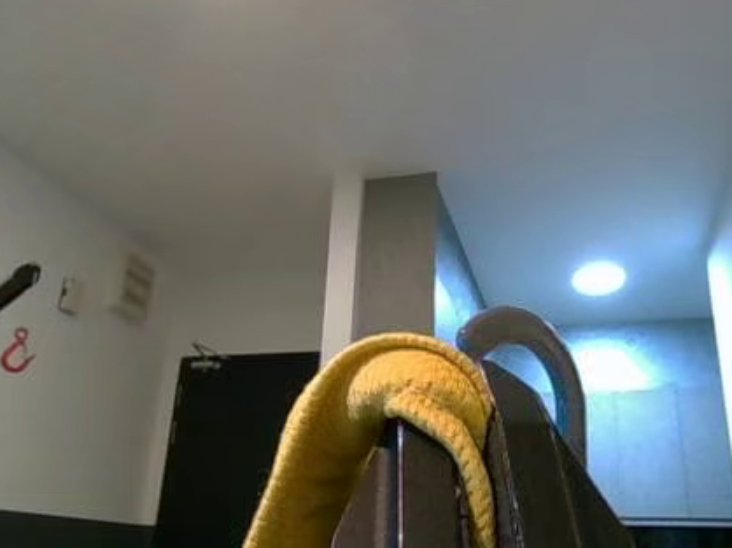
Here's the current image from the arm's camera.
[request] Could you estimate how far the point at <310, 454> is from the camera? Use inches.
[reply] 3.5 in.
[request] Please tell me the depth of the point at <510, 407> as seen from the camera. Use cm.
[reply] 8.2 cm.
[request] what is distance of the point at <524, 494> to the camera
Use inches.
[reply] 2.8 in.
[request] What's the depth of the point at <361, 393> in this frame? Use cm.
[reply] 8.6 cm.
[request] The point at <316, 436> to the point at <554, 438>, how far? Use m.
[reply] 0.029 m.
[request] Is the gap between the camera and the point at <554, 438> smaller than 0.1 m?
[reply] Yes.
